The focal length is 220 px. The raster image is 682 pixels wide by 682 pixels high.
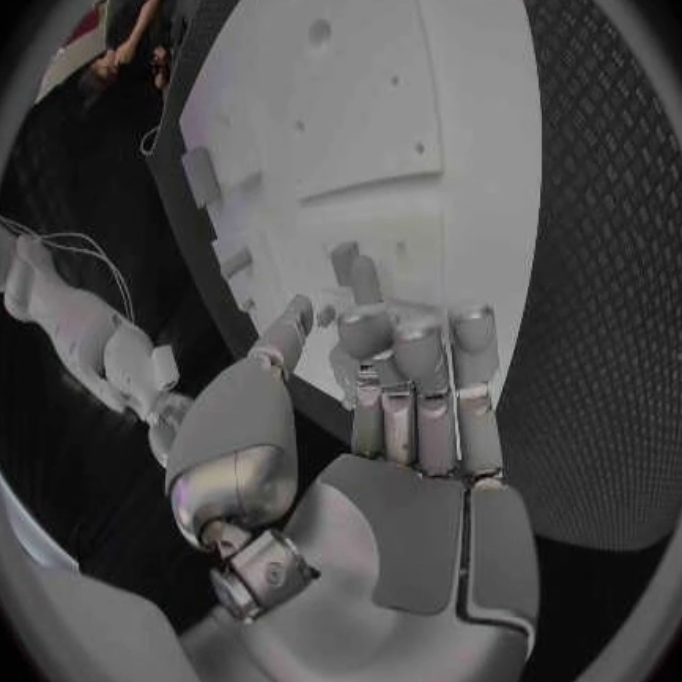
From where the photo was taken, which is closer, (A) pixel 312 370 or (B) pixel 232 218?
(B) pixel 232 218

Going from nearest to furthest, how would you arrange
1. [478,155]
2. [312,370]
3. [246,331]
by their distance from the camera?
1. [478,155]
2. [312,370]
3. [246,331]

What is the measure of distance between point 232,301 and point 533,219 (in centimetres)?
44.7

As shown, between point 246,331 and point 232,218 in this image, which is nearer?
point 232,218

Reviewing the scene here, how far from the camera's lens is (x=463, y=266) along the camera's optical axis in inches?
4.27

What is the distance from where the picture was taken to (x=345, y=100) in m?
0.089

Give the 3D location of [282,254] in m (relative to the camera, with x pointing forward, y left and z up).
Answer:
(0.204, 0.059, 0.069)

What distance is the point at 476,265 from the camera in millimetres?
103

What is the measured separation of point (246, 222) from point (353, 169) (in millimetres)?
157

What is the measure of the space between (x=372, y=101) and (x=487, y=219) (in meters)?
0.077

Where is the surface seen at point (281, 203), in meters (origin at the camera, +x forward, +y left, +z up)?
(0.169, 0.053, 0.096)

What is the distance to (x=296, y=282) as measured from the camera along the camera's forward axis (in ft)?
0.701

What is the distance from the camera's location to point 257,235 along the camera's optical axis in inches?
7.79

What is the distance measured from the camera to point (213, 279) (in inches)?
15.95

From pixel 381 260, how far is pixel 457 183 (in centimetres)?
6.1

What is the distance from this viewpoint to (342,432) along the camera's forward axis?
400mm

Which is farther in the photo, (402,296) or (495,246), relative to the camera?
(402,296)

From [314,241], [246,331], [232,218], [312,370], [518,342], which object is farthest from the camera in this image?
[246,331]

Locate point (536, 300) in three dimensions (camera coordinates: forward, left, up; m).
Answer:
(0.092, -0.113, 0.019)

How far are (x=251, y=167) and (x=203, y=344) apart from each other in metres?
1.169

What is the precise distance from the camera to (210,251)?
0.338 m

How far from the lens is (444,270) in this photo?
11.7 centimetres

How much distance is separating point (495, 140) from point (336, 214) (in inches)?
4.08
